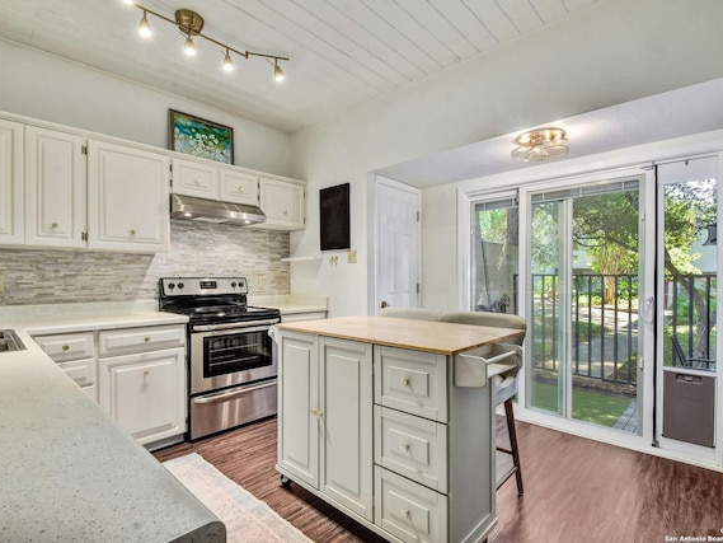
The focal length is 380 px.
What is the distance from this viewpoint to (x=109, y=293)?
2.88 meters

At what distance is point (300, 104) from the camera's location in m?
3.30

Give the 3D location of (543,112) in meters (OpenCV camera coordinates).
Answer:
(1.05, -0.92, 2.20)

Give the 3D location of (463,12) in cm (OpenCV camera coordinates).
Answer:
(56, -144, 211)

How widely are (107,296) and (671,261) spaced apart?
157 inches

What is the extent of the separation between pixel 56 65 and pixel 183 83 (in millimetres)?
783

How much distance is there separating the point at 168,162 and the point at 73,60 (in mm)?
870

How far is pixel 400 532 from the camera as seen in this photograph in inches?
61.7

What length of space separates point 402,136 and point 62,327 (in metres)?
2.56

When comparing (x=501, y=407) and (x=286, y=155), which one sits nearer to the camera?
(x=501, y=407)

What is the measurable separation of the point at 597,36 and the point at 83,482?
269cm

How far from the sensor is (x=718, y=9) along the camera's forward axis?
1.70 meters

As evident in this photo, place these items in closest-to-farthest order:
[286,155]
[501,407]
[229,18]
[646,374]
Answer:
[229,18] < [646,374] < [501,407] < [286,155]

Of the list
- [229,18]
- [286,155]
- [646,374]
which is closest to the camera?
[229,18]

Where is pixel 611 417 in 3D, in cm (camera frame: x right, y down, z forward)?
(186, 108, 280)

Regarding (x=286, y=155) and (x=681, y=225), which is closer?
(x=681, y=225)

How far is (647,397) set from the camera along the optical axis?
2.60 meters

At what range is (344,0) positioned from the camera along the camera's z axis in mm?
2046

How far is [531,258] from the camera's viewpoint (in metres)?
3.16

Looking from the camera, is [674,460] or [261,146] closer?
[674,460]

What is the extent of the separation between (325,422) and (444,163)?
2.06 m

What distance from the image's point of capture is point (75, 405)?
84 centimetres

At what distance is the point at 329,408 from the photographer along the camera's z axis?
1846mm
